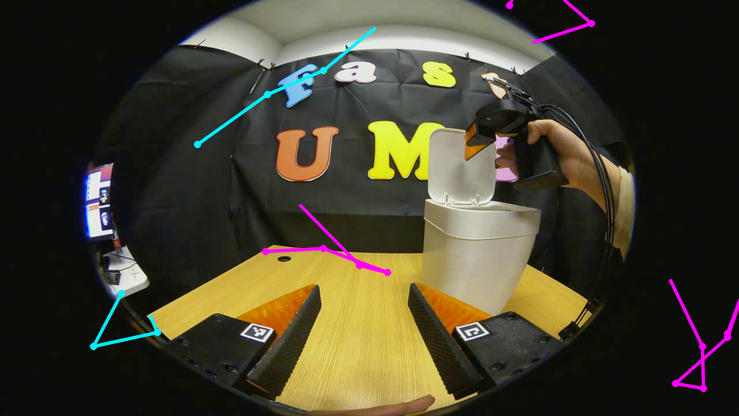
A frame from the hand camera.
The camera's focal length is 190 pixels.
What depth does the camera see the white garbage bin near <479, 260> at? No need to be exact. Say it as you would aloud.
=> Ten inches
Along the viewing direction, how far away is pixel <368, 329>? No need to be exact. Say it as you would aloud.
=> Thirteen inches
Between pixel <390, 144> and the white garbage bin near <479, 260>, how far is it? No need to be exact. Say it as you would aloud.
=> Twenty-nine inches
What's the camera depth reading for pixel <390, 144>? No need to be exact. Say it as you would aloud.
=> Thirty-two inches
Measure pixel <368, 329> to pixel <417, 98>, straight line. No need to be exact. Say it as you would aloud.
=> Forty-four inches
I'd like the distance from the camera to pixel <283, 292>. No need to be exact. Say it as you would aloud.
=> Seventeen inches
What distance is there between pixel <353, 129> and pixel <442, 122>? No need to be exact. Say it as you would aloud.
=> Eighteen inches
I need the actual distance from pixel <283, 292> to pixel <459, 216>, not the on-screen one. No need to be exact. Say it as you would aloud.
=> Nineteen inches
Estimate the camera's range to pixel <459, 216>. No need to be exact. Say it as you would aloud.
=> Ten inches
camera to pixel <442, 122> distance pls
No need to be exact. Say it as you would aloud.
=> Thirty-one inches
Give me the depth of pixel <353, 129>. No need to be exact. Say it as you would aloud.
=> Thirty-two inches
